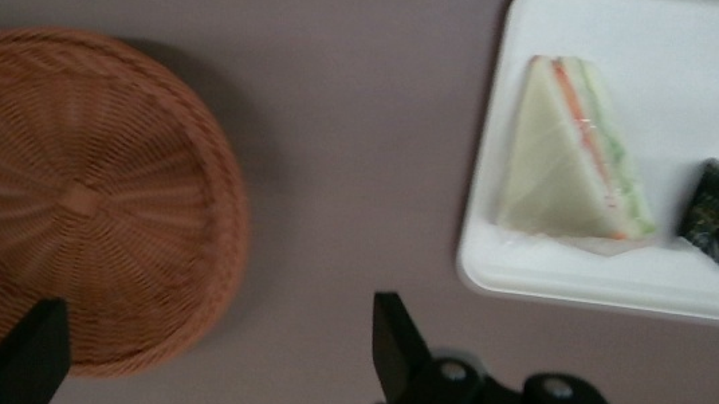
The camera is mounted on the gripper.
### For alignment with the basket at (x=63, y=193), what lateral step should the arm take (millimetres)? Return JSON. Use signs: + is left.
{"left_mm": 183}

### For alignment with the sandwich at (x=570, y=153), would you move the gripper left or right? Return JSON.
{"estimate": "right"}

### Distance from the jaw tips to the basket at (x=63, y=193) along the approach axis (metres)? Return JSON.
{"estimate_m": 0.278}

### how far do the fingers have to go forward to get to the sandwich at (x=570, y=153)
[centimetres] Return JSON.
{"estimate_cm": 23.9}

